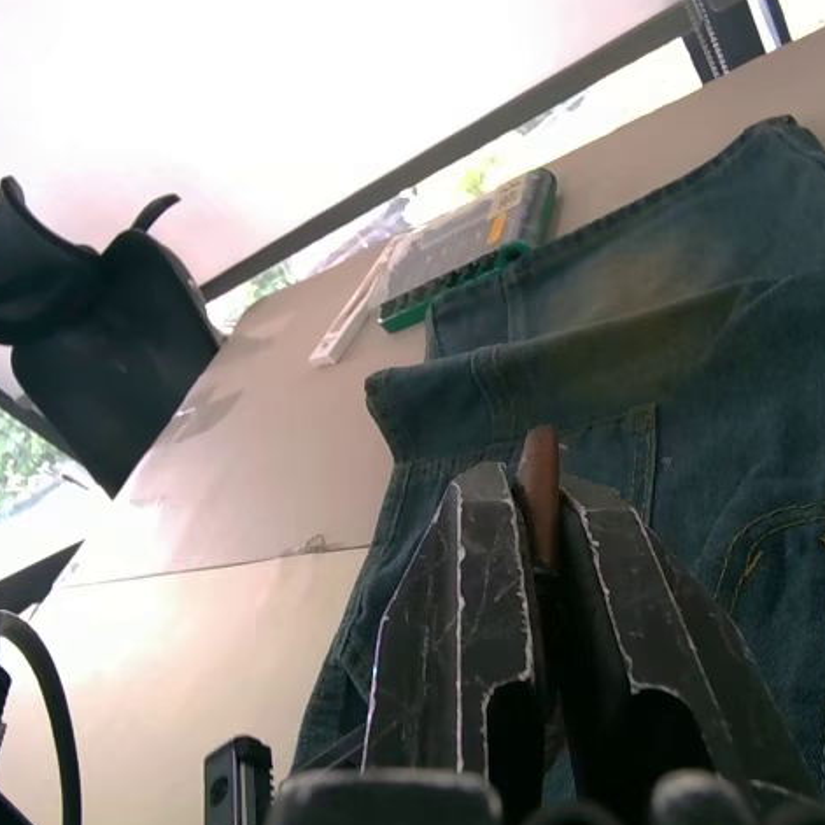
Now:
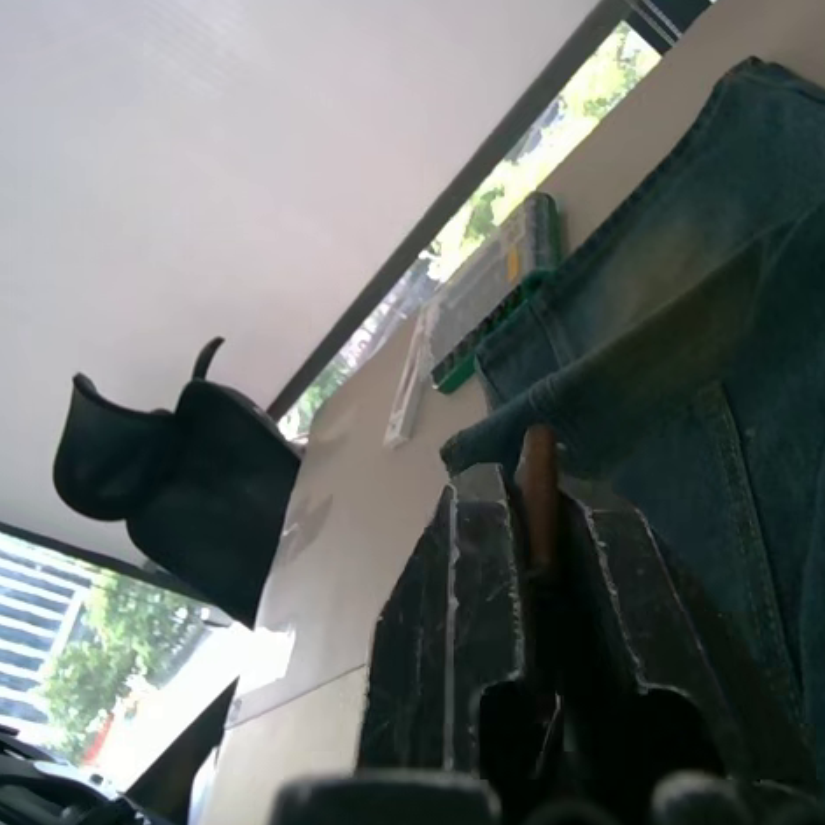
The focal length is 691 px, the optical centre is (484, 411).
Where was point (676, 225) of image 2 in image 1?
[665, 247]
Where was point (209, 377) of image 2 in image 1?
[151, 232]
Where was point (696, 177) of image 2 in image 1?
[698, 209]
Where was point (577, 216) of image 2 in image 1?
[573, 205]
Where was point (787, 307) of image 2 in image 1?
[740, 358]
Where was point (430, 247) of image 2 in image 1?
[414, 188]
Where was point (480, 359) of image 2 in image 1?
[434, 310]
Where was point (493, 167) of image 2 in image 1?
[501, 133]
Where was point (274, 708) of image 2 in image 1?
[111, 580]
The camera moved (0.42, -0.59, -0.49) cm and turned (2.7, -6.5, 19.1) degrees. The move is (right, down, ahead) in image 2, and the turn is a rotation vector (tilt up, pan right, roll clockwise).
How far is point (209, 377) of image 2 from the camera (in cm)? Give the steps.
Same point in image 1: (151, 232)
Lens distortion: small
Without the rotation = (151, 232) rotated by (-2.7, 6.5, -19.1) degrees = (212, 373)
Disparity in y = 373 − 377 = -4 px, too small to triangulate
Depth ≈ 106.1 cm
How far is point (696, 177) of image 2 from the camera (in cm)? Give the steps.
Same point in image 1: (698, 209)
Lens distortion: small
Without the rotation = (698, 209) rotated by (-2.7, 6.5, -19.1) degrees = (706, 164)
Disparity in y = 164 − 177 = -13 px
Pixels from centre = 164 − 411 = -247 px
Depth = (focal length × move down − pixels from centre × move ahead) ÷ disparity = (691 × (-0.59) − (-247) × (-0.49)) ÷ (-13) = (-407.69 − 121.03) ÷ (-13) = -528.72 ÷ (-13) = 40.7 cm
